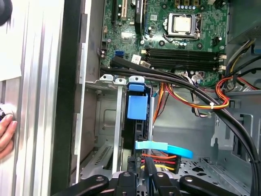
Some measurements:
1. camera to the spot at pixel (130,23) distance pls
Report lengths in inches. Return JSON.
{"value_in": 12.5}
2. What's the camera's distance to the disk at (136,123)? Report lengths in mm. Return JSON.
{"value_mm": 184}
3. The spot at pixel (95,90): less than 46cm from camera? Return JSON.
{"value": true}
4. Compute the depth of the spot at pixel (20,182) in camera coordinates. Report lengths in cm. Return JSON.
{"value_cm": 34.7}
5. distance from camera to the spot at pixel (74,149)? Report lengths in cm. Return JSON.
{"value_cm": 17.1}
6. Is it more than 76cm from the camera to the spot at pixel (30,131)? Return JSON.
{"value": false}
